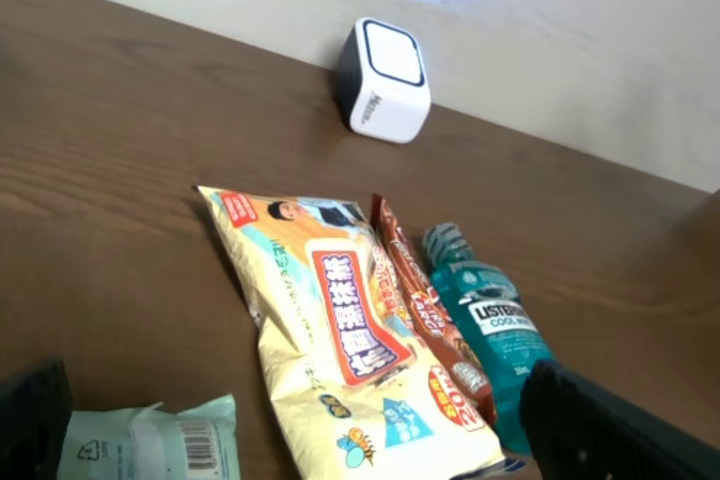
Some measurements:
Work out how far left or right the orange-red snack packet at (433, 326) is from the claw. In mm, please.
92 millimetres to the right.
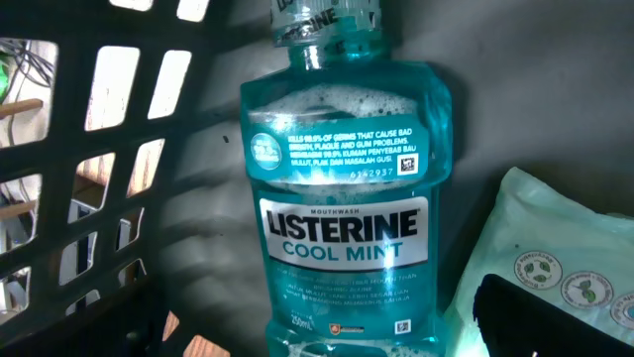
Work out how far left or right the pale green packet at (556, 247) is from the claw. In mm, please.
85 millimetres to the right.
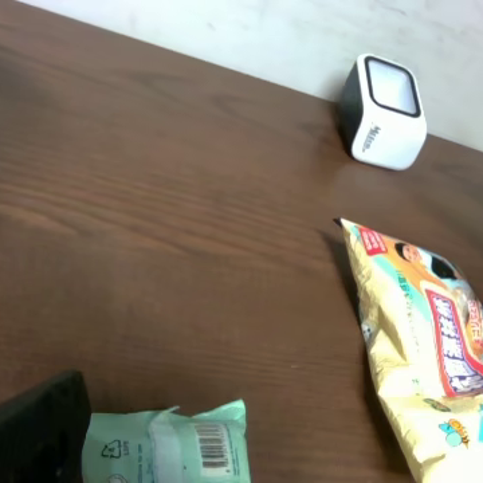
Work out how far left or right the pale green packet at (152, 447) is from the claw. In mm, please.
61 millimetres to the left.
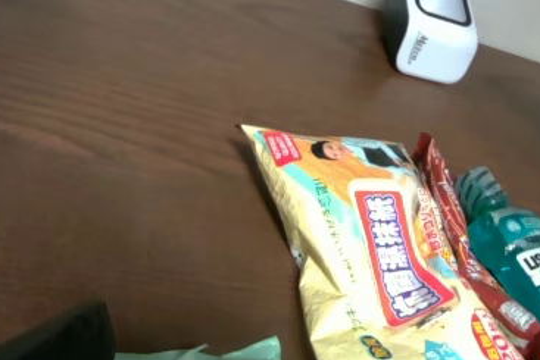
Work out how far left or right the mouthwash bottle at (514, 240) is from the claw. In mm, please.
119 millimetres to the right.
